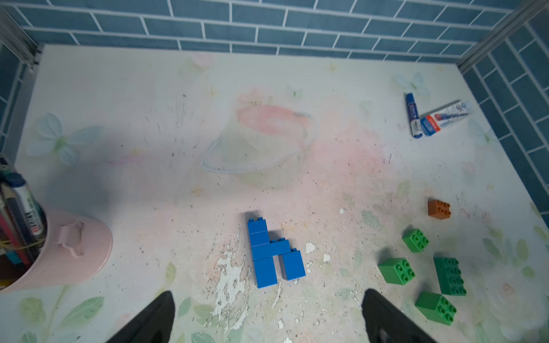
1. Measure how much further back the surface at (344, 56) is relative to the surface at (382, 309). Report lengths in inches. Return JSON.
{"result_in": 18.3}
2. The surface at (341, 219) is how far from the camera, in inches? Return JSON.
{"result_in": 15.0}
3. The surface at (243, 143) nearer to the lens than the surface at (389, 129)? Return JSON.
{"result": true}
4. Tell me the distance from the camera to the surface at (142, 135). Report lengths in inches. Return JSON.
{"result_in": 14.5}
